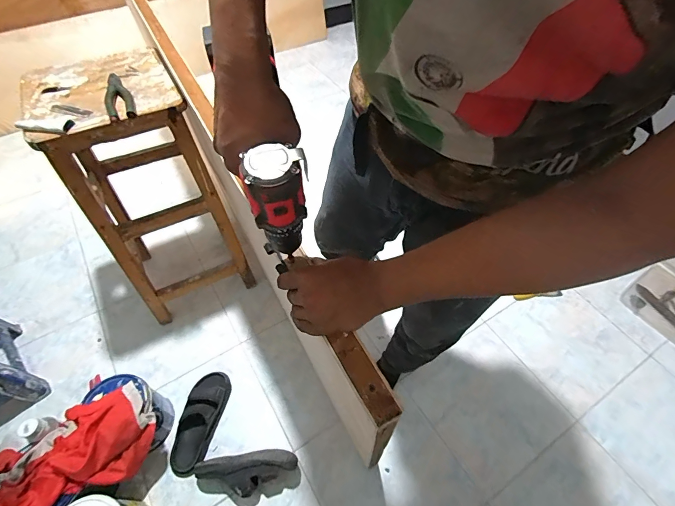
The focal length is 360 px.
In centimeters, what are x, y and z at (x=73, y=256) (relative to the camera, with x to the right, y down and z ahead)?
(-110.0, 1.3, 150.2)

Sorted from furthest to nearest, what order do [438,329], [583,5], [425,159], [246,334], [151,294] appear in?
[246,334], [151,294], [438,329], [425,159], [583,5]

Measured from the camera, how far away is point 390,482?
1034mm

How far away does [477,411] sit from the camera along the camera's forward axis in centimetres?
115.2

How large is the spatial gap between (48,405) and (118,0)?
2035 millimetres

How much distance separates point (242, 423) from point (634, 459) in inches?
46.89

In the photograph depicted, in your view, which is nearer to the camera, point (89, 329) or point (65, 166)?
point (65, 166)

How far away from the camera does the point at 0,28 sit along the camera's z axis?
5.821 ft

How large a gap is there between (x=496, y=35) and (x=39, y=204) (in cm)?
208.1

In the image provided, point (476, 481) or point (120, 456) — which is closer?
point (120, 456)

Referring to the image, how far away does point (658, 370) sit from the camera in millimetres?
1240

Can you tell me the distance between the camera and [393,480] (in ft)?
3.399

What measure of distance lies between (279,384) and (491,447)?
2.248 ft

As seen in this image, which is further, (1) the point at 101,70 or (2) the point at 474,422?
(2) the point at 474,422

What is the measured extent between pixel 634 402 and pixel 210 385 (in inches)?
54.23

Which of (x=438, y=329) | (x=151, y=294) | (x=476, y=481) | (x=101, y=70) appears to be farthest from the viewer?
(x=151, y=294)

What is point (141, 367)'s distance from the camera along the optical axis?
119.8cm

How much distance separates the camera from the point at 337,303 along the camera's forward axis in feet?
1.348

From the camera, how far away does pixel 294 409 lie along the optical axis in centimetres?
114.5

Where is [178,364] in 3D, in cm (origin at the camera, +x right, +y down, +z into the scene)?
(-53.7, 37.6, 121.7)

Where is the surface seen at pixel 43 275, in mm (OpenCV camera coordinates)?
(-1174, 89, 1441)

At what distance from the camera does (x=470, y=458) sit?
1074mm

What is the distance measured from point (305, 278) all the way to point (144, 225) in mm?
744
